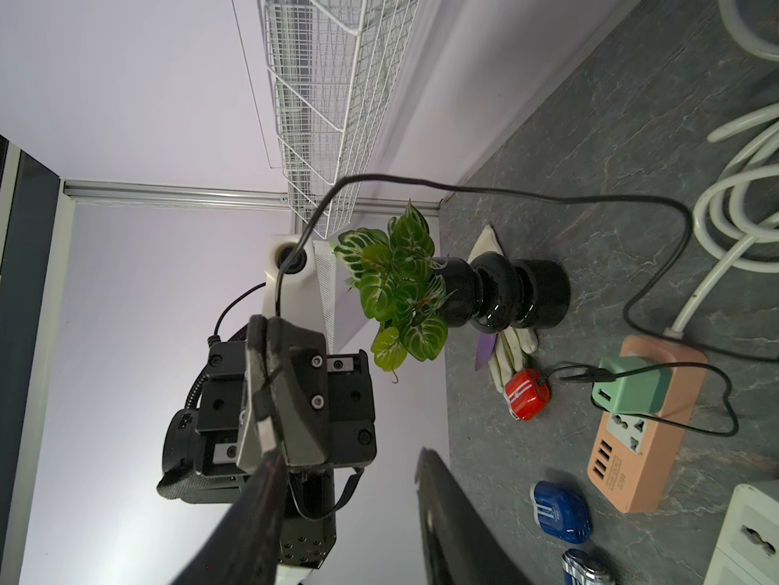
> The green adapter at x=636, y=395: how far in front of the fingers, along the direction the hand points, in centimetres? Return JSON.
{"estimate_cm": 14.3}
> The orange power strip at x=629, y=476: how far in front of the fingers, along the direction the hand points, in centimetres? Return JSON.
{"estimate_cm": 13.8}
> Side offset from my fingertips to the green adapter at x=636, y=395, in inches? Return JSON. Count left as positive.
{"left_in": -9.3}
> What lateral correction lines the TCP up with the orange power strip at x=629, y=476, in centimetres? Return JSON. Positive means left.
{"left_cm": -26.1}
